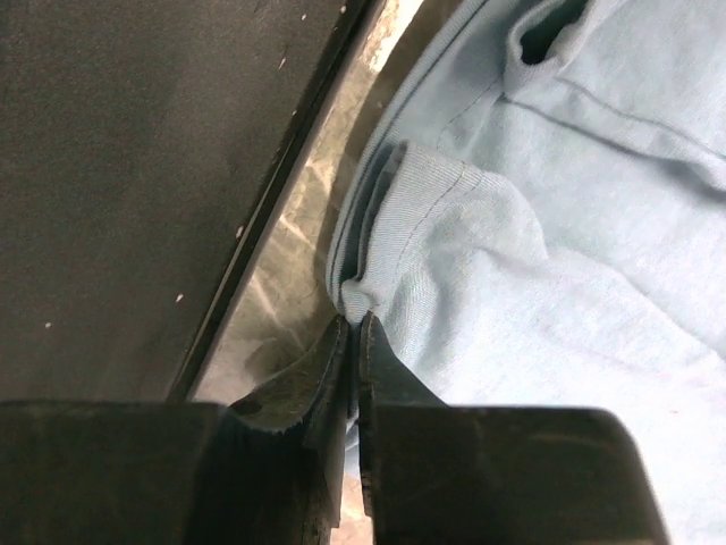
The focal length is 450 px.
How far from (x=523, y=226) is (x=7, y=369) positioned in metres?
0.161

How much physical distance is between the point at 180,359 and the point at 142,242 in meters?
0.040

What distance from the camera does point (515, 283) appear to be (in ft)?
0.514

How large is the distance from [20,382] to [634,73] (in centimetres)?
20.6

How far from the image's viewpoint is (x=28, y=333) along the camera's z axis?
0.125m

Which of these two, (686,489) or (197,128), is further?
(686,489)

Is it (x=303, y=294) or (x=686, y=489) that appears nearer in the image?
(x=303, y=294)

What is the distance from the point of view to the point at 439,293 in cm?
15.1

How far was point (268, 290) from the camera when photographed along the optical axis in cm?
14.0

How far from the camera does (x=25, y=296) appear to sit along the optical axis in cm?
12.1

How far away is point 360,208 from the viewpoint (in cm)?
13.5

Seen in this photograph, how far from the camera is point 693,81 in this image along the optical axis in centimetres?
13.9

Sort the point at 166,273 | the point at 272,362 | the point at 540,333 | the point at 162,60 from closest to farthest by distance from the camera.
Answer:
the point at 162,60, the point at 166,273, the point at 272,362, the point at 540,333

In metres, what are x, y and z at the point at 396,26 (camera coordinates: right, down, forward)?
(0.006, -0.065, 0.118)

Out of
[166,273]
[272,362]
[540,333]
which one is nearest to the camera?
[166,273]

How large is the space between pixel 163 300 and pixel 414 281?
0.253 feet

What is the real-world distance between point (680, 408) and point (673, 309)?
6.9 centimetres

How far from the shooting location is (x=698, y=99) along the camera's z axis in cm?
14.1

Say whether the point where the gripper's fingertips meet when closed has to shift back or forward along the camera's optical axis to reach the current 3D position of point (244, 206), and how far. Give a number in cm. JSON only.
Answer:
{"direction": "back", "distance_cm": 2.2}

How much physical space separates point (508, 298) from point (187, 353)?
11.0cm

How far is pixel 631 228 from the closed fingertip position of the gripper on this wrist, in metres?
0.106

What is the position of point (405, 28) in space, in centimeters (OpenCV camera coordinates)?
(0.9, -6.5, 11.9)

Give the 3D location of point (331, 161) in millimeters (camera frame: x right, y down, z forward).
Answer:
(-12, -31, 128)

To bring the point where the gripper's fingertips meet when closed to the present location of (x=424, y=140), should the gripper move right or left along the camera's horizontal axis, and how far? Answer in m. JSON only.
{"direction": "right", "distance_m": 0.021}

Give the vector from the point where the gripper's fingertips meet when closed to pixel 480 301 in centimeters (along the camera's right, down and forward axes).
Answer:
(4.3, -0.8, 0.6)

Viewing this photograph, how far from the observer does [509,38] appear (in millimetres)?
117
